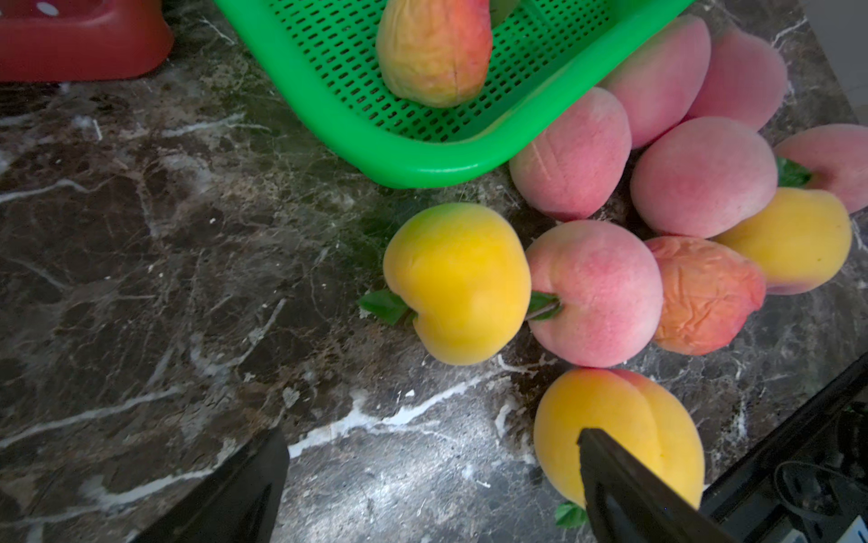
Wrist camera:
Should the camera pan right to bring the pink fuzzy peach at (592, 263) to the centre of the shot?

yes

Pushed sideways the long way to the frame's border, which border does the pink fuzzy peach hit, right or left?

left

